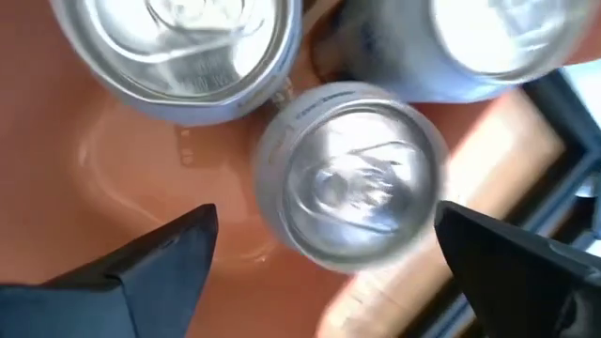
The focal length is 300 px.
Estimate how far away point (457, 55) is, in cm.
9.1
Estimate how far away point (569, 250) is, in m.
0.07
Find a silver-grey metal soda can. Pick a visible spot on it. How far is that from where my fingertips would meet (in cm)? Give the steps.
Where the fingertips would meet: pixel (329, 220), depth ≈ 10.9 cm
Silver-grey metal soda can: pixel (349, 169), depth ≈ 10.2 cm
Forward = object depth - fingertip depth = 10.2 - 10.9 = -0.7 cm
Right of the fingertips ≈ 0.6 cm
Down from the fingertips ≈ -1.8 cm
Distance = √(forward² + right² + down²) = √((-0.7)² + 0.6² + (-1.8)²) = 2.0 cm
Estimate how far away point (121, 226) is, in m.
0.20
